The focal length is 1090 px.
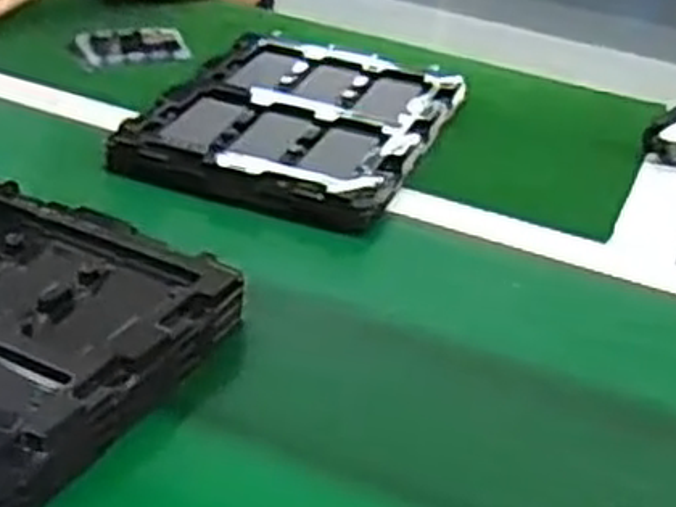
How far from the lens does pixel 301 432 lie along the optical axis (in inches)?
25.26

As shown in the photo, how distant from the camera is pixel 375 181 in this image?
0.804m

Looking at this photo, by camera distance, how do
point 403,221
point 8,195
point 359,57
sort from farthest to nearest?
point 359,57
point 403,221
point 8,195

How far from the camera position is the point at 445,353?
27.00 inches

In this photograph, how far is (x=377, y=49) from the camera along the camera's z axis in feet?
3.388

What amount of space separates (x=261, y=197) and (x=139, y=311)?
179 mm

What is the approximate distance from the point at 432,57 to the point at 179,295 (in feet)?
1.536

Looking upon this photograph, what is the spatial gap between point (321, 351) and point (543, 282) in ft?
0.558

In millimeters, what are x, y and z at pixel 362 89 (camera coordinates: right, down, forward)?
(22, -143, 945)

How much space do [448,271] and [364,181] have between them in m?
0.102

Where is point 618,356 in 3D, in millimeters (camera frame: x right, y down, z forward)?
(175, 64, 676)

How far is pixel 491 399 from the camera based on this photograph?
2.164 feet

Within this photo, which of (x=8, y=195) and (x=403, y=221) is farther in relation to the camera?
(x=403, y=221)

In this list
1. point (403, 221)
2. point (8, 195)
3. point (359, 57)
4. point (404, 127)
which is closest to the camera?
point (8, 195)

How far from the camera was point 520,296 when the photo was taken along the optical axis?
72.8cm

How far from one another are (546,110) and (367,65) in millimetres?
166

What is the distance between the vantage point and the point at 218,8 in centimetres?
112.1

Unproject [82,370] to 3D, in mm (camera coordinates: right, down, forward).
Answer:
(-136, 62, 577)

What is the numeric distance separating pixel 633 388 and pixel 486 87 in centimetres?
40.7

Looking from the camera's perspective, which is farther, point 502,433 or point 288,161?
point 288,161

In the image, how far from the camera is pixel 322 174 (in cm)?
80.6

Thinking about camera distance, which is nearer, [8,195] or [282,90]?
[8,195]

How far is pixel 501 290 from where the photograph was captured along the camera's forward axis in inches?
28.91
